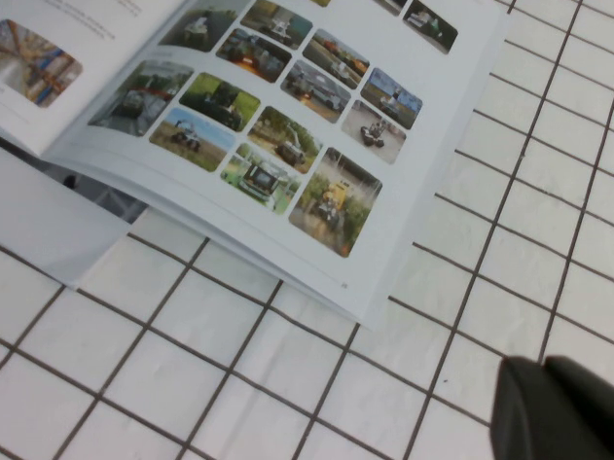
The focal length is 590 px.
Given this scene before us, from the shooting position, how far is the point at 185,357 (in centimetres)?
29.4

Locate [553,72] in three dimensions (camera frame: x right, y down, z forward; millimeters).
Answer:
(178, -114, 435)

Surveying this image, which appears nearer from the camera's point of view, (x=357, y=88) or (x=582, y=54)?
(x=357, y=88)

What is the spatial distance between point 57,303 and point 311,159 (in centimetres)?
15.7

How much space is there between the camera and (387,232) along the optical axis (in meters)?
0.345

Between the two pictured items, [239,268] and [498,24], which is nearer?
[239,268]

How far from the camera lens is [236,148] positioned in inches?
12.93

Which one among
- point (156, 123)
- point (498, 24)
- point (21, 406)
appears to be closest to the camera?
point (21, 406)

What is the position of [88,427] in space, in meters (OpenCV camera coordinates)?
(-0.101, 0.091, 0.273)

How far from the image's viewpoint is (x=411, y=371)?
31.1 centimetres

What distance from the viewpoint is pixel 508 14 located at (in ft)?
1.501

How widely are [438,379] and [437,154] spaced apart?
0.146 meters

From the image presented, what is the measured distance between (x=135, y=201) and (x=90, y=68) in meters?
0.090

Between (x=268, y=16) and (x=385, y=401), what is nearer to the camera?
(x=385, y=401)

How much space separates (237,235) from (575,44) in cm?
31.5

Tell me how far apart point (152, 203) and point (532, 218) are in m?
0.230

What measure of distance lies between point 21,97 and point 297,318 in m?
0.197

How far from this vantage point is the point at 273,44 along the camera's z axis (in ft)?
1.210

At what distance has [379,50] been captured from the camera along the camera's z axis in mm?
394

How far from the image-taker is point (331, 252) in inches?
12.84

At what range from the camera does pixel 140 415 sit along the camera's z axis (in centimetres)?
27.9

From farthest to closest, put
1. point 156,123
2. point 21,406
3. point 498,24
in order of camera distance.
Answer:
1. point 498,24
2. point 156,123
3. point 21,406

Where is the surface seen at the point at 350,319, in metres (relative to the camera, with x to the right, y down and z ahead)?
(0.024, 0.048, 0.318)
